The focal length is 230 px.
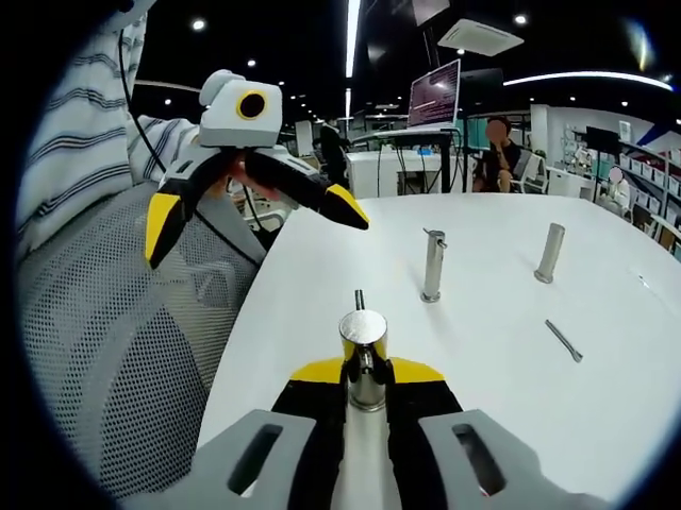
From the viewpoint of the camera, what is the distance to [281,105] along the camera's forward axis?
163 mm

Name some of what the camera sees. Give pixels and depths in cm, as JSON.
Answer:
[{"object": "held pin", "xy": [365, 329], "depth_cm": 9.0}]

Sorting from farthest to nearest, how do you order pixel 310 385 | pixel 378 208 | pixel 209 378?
pixel 378 208
pixel 209 378
pixel 310 385

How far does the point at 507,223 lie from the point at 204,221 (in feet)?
1.542

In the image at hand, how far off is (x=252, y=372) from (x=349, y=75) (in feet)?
15.882

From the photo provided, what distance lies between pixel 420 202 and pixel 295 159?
0.338 m

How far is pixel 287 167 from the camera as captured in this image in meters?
0.185

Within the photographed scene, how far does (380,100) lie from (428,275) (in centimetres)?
565.3

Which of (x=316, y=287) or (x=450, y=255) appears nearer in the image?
(x=316, y=287)

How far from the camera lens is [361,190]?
1913mm

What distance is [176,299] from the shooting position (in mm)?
159

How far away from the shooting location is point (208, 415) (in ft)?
0.325

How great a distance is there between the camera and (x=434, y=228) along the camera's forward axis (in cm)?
33.5

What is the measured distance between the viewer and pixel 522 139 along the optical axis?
380.2 centimetres

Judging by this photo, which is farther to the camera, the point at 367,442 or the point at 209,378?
the point at 209,378

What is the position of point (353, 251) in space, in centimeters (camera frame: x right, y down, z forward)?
(-0.2, -1.2, 29.1)

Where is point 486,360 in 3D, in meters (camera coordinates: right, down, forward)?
(0.092, 0.070, 0.127)

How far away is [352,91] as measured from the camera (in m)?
4.122
